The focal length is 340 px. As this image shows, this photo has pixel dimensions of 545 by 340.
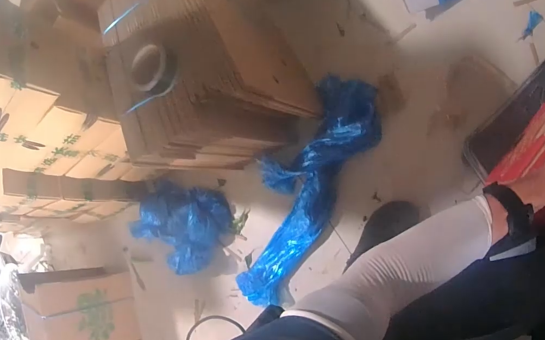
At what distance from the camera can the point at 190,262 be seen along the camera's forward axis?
3.068 ft

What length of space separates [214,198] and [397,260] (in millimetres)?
676

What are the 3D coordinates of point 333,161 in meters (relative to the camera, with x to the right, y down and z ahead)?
(0.148, -0.018, 0.807)

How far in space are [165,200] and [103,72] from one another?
463mm

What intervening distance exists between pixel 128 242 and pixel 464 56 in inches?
49.21

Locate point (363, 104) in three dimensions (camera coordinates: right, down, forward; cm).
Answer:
(21.6, -15.0, 76.3)

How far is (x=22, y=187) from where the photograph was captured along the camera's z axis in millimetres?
708

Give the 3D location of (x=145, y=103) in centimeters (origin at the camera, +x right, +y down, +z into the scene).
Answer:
(-25.1, -12.4, 61.6)

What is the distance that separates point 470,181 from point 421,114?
0.21 m

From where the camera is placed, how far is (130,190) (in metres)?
1.11

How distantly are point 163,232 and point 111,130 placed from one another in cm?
39.5

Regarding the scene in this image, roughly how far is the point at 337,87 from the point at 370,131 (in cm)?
15.4

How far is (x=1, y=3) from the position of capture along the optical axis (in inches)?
16.00

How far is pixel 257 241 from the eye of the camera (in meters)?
0.94

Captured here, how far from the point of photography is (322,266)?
0.87 m

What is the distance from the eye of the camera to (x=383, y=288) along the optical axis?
0.31 metres

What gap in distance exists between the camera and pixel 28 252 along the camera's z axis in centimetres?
147.8

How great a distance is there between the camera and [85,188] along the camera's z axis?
872 millimetres
